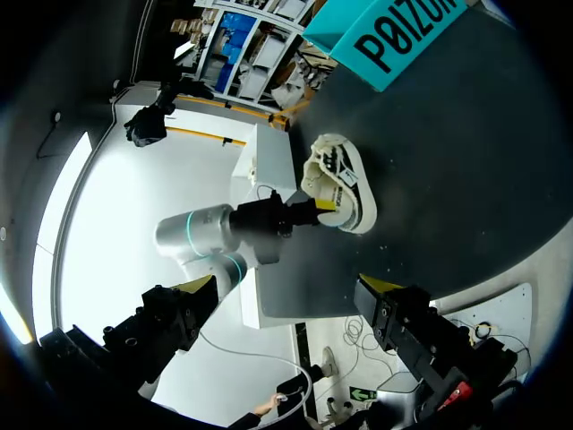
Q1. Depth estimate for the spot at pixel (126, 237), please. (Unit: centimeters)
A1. That's 121.7 centimeters.

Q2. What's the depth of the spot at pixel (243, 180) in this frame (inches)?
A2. Maybe 37.6 inches.

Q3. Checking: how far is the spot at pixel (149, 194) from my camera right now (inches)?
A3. Maybe 57.6 inches.

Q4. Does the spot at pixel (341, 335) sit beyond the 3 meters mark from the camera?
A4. No.

